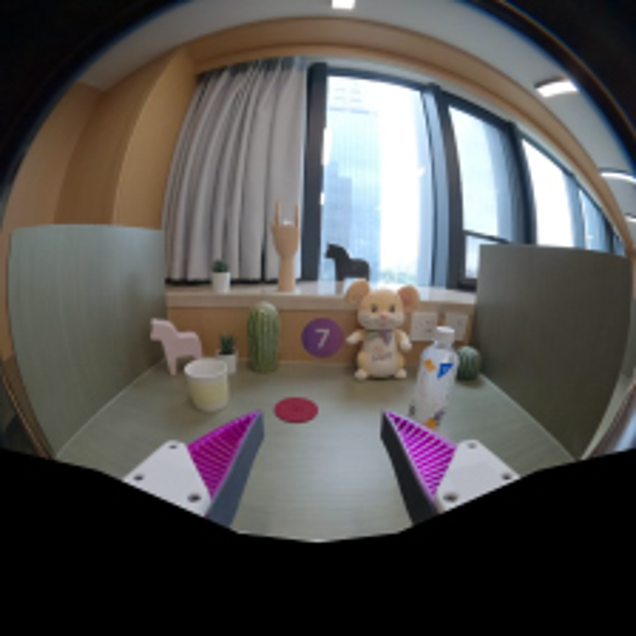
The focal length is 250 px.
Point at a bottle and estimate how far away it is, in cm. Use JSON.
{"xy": [438, 362], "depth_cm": 32.0}
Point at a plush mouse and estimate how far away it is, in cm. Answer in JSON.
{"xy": [381, 313], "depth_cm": 58.8}
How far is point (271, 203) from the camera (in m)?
0.922
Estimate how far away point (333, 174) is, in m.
1.136
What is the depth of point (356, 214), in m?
1.203
